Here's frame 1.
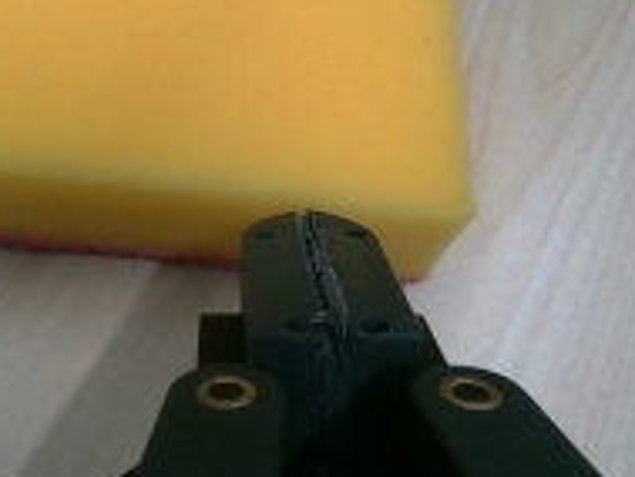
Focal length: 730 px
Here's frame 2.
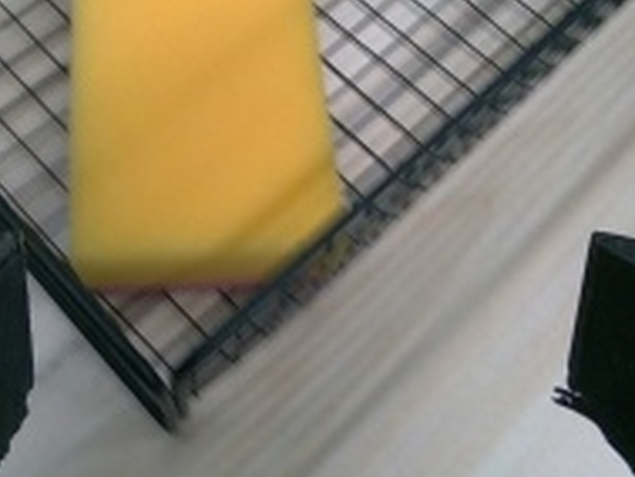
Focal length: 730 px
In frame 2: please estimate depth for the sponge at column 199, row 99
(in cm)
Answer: 19.1 centimetres
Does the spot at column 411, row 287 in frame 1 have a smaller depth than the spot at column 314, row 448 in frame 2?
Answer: yes
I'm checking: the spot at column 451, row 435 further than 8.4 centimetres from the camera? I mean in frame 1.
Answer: no
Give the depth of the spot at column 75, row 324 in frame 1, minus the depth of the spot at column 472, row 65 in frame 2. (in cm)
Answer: -12.5 centimetres
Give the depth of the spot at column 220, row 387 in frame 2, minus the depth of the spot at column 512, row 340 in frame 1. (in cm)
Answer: 6.1 centimetres
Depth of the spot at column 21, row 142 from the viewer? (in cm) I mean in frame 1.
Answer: 10.0 centimetres
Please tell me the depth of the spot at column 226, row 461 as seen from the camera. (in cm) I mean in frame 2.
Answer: 19.4 centimetres
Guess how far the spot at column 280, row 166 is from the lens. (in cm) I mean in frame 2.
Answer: 18.8 centimetres
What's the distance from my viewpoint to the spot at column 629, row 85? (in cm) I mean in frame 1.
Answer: 17.1 centimetres
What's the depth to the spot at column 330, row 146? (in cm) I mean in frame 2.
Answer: 19.3 centimetres
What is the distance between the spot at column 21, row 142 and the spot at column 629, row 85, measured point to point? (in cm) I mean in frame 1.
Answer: 13.4 centimetres
